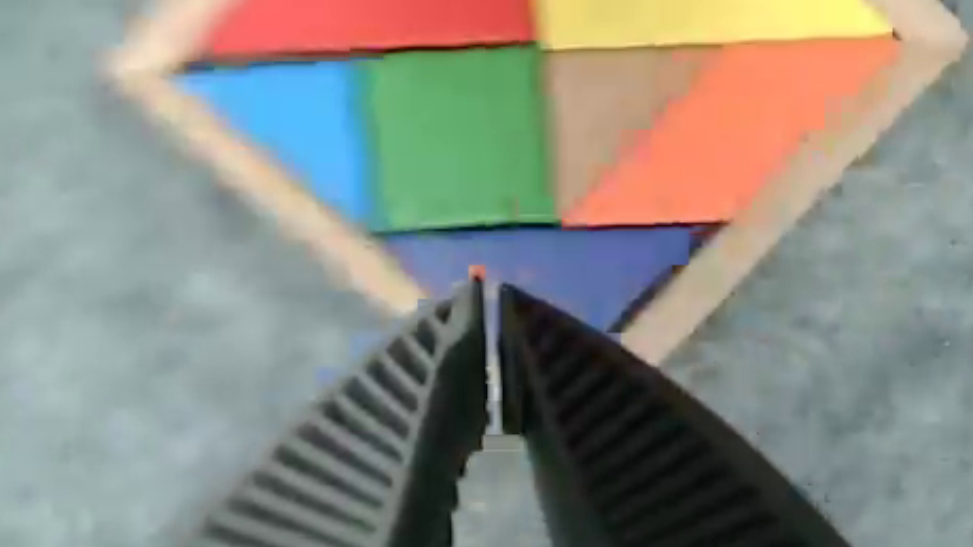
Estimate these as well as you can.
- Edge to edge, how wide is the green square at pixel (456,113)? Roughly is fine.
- 33 millimetres.
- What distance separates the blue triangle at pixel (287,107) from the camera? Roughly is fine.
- 183 millimetres.
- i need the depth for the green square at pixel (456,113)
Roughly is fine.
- 182 millimetres.
